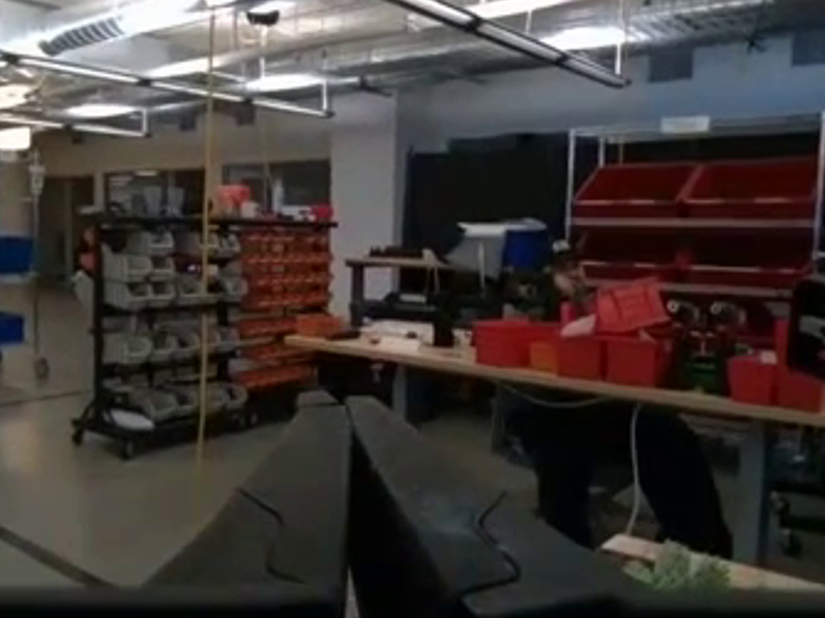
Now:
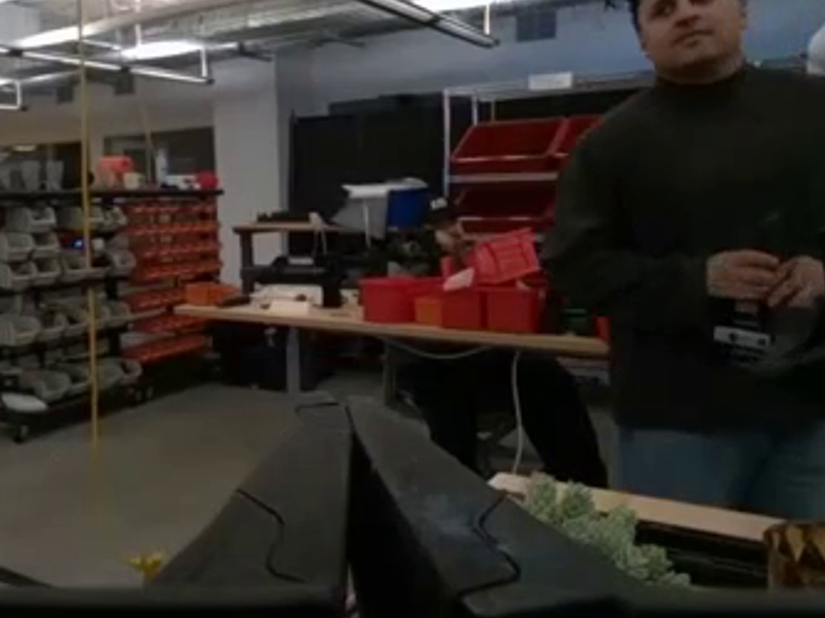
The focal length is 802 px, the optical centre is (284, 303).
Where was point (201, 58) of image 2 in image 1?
[322, 91]
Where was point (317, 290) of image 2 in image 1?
[428, 328]
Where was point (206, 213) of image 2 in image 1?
[319, 245]
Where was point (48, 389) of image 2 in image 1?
[155, 408]
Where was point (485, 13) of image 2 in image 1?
[616, 53]
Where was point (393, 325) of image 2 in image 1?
[506, 369]
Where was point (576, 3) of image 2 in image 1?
[716, 43]
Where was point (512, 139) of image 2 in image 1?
[640, 183]
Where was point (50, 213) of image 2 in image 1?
[168, 238]
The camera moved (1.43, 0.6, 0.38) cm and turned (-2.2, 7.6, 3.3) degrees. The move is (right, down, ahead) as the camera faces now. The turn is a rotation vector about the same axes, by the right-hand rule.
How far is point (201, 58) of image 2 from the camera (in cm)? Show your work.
Same point in image 1: (322, 91)
Lens distortion: small
Without the rotation = (322, 91) rotated by (2.2, -7.6, -3.3) degrees = (202, 58)
Shift in x = 202 − 201 = 1 px, too small to triangulate
Depth by eye ≈ 535.3 cm
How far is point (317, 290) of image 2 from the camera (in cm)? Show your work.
Same point in image 1: (428, 328)
Lens distortion: small
Without the rotation = (428, 328) rotated by (2.2, -7.6, -3.3) degrees = (320, 292)
Shift in x = 320 − 317 = 3 px, too small to triangulate
Depth by eye ≈ 294.9 cm
